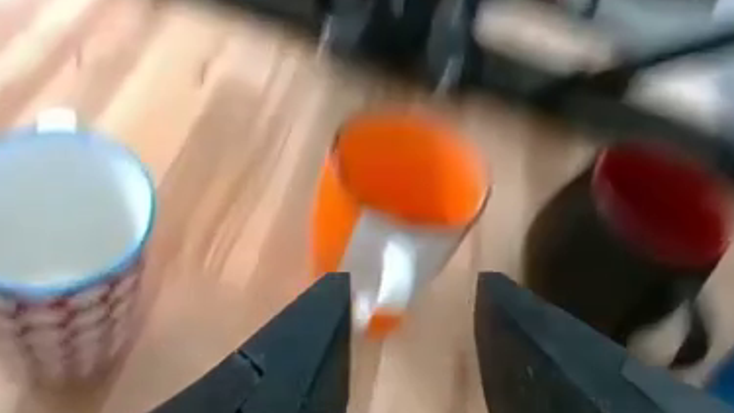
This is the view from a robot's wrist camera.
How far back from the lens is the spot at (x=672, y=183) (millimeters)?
approx. 390 mm
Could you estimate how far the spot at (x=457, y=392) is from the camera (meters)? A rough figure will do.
approx. 0.37 m
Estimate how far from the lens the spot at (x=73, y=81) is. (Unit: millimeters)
approx. 441 mm
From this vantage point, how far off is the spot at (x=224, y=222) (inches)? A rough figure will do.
approx. 16 in
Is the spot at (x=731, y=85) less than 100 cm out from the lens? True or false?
true
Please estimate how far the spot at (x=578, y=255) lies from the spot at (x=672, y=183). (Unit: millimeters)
approx. 78 mm
